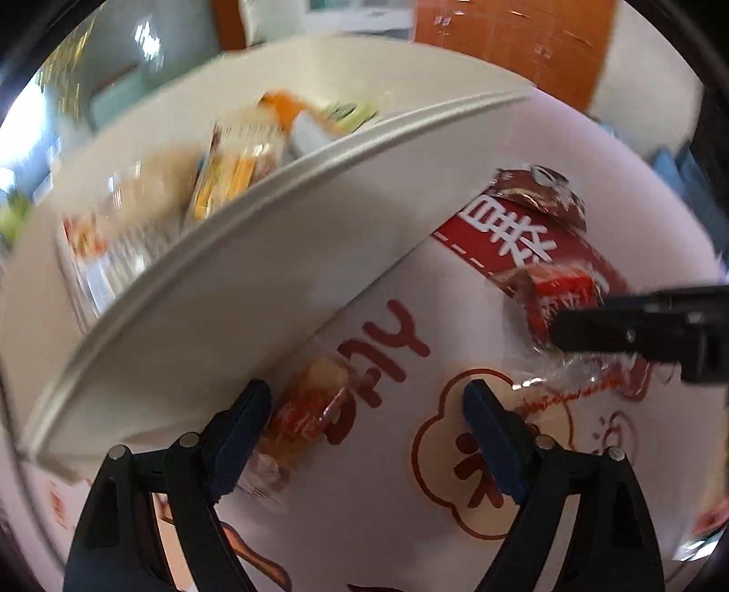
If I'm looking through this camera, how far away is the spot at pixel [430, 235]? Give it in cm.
The camera is 15.3 centimetres from the spot at pixel [430, 235].
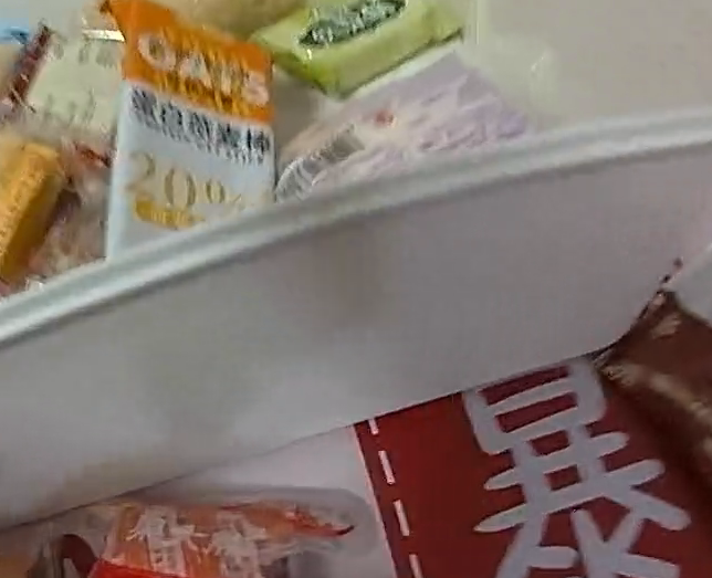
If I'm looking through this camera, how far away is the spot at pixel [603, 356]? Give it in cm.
The camera is 17.0 centimetres from the spot at pixel [603, 356].
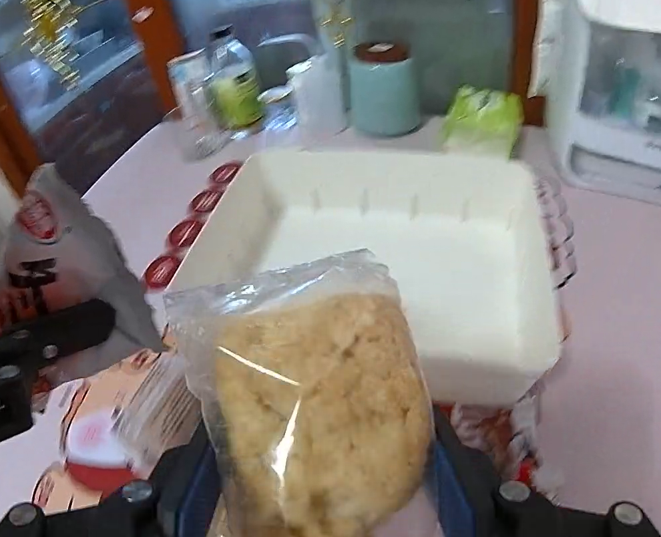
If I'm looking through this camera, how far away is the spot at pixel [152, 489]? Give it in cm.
The camera is 7.2 centimetres from the spot at pixel [152, 489].
